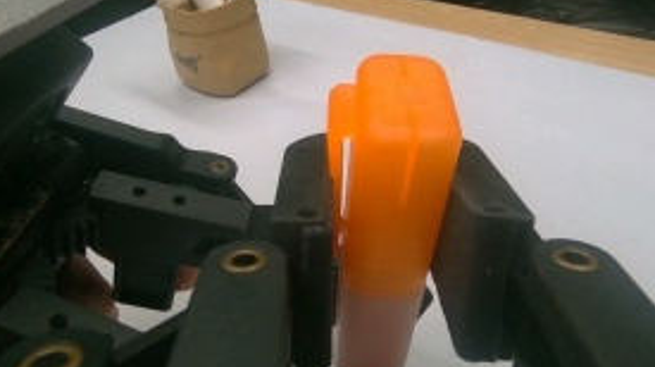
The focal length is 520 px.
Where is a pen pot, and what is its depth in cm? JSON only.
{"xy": [217, 46], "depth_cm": 40.4}
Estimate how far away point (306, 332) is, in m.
0.073
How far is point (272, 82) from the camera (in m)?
0.443
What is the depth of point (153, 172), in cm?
14.0
